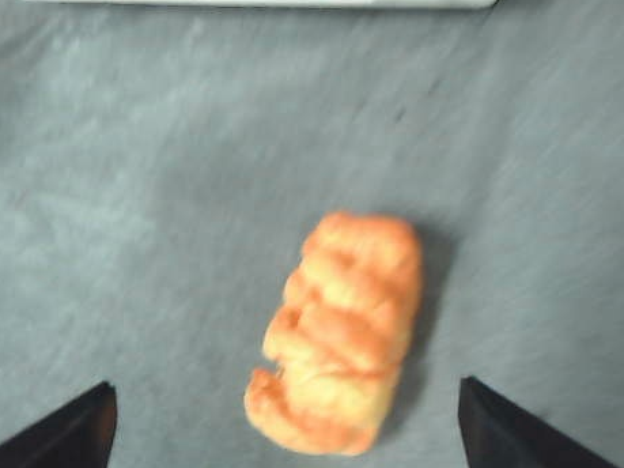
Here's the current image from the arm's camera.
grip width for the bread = 0.06 m
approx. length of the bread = 0.11 m
